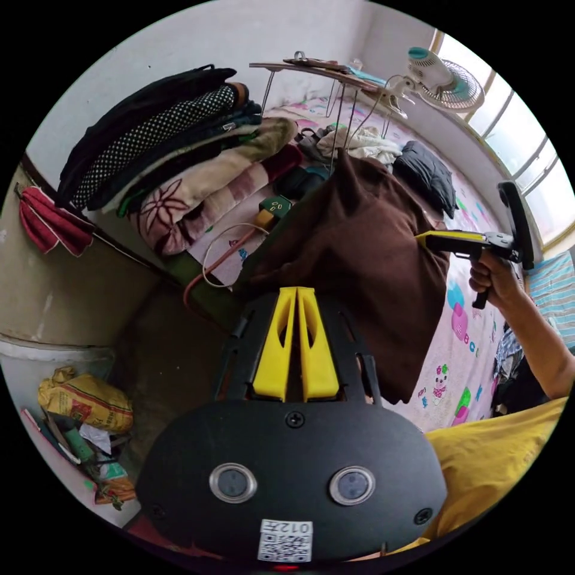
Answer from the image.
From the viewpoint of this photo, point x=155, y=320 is 90.3 cm away.
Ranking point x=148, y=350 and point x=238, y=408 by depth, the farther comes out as point x=148, y=350.
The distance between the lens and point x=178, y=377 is 83.9 cm.
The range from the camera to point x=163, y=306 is 93.6 cm.
